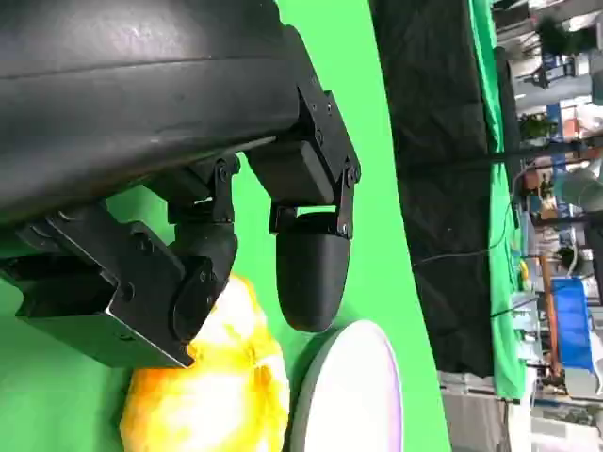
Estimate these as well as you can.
- How far off is pixel column 475, row 147 from whoever took this picture? I need it in mm. Number only.
= 847
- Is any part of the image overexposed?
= Yes, parts of the yellow-orange item are washed out by brightness.
- Compare the depth of pixel column 307, row 44 and the bread at column 211, row 395; which is closer to the camera?
= bread at column 211, row 395
- Tell me the distance from the viewpoint to pixel column 266, row 313. I need it in mm. Number only.
= 261
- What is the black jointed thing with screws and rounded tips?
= A robotic hand
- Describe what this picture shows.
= A black robotic hand reaches over a green surface toward a yellow-orange, bread-like item beside a white round object, with a cluttered room in the background.
- How far off is pixel column 431, row 101 from whoever took this picture? I need it in mm. Number only.
= 869
